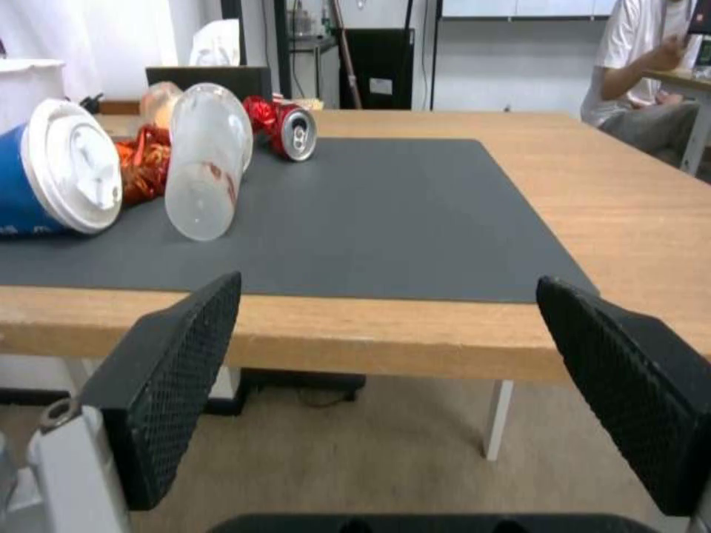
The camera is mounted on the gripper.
Q: How far is the surface at (325, 490) from where the picture was taken? A rough figure will do. Answer in a sentence.
A: The depth is 38 inches.
Q: Let me know the depth of the crushed red can at (284, 130). A rough figure will do. Tell me briefly.
A: Looks like 19 inches.
Q: From the camera's viewpoint, is the surface at (635, 398) closer in than the surface at (268, 27)? (yes/no)
A: Yes
